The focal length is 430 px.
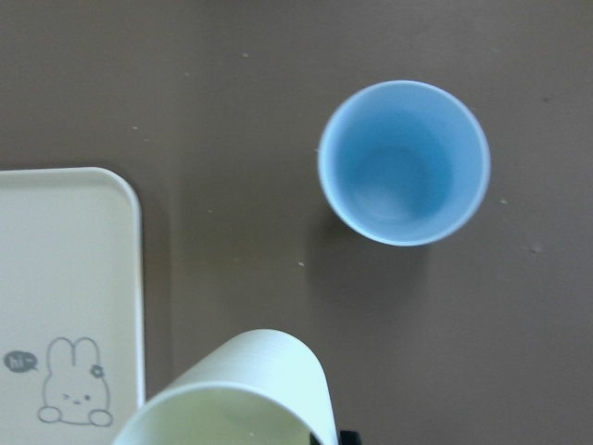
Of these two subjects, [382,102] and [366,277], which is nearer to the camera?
[382,102]

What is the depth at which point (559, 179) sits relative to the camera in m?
0.270

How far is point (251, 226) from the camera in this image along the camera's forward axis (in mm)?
296

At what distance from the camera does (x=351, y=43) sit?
291 millimetres

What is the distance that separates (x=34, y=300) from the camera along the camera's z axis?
315 mm

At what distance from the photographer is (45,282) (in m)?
0.315

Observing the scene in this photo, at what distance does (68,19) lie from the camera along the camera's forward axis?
0.321 meters

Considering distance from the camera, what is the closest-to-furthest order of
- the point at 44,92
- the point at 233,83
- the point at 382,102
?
the point at 382,102, the point at 233,83, the point at 44,92

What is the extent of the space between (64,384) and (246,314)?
14.5 centimetres

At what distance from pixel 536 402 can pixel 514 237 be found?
4.08 inches

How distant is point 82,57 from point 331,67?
186 mm

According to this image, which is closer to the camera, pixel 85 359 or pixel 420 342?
pixel 420 342

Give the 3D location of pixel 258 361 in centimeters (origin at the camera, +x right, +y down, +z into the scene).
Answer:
(-1.6, 5.7, 17.5)

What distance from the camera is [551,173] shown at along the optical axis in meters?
0.270

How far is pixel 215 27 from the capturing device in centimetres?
30.5

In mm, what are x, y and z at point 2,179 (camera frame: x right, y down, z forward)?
(-221, -31, 320)

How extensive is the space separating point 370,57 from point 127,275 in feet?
0.746

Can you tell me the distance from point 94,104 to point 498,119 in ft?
0.928

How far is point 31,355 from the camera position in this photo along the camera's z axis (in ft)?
1.032

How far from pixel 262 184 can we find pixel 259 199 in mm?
10

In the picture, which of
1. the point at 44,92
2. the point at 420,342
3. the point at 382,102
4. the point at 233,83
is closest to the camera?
the point at 382,102

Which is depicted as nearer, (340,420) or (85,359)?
(340,420)

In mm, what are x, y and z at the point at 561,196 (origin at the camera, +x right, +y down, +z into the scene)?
(166, -16, 269)
